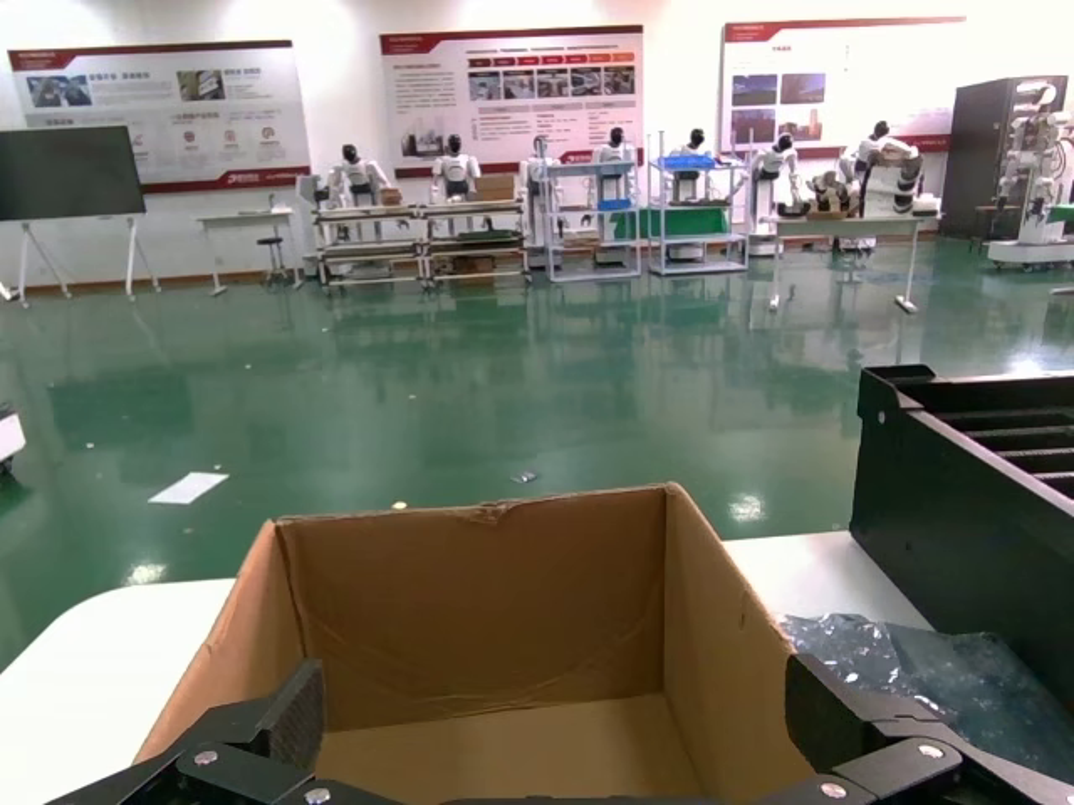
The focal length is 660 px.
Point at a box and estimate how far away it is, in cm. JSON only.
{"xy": [576, 644], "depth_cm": 42.8}
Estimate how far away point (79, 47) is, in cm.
587.0
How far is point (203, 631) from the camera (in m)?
0.524
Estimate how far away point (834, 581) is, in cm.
55.5
